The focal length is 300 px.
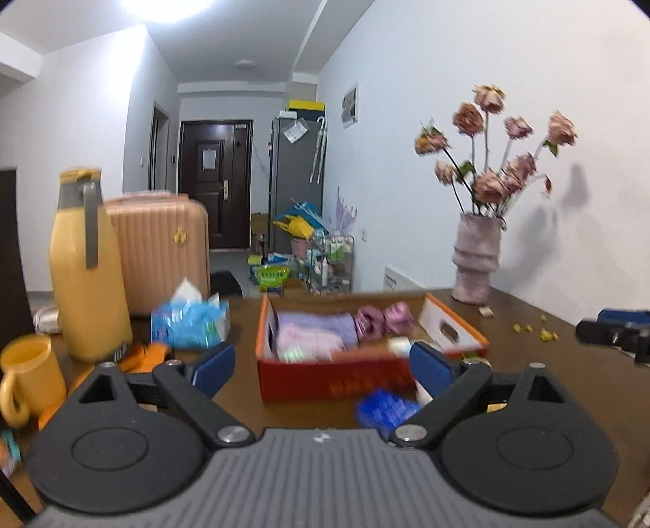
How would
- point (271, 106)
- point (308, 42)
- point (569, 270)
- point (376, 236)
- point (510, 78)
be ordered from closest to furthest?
point (569, 270) < point (510, 78) < point (376, 236) < point (308, 42) < point (271, 106)

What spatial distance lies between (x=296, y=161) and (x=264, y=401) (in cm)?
304.1

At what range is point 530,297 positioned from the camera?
0.788 meters

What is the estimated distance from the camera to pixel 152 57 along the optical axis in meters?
2.334

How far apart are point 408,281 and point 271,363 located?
1.310 metres

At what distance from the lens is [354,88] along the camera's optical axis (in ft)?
7.044

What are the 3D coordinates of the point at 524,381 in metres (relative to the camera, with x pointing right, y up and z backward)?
(0.063, -0.035, -0.075)

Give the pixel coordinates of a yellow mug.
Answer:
[29, 377]

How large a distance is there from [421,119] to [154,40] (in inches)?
120.65

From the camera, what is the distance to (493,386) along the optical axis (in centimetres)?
8.2

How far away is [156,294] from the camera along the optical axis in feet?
1.821

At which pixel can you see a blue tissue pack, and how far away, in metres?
(188, 325), 0.472 metres

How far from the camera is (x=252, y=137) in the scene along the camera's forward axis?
4.491 meters

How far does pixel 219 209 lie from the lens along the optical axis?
4679mm

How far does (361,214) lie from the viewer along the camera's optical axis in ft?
7.259

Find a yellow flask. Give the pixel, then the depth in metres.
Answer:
(87,267), 0.358 metres

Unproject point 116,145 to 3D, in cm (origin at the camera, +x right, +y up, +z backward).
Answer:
(-190.6, 115.9, -213.4)

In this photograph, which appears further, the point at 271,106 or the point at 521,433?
the point at 271,106

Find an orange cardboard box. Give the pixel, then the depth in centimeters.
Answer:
(365, 379), 37.5 centimeters

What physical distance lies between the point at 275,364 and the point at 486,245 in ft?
2.067

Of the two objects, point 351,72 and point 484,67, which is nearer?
point 484,67

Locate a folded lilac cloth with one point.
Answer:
(315, 323)
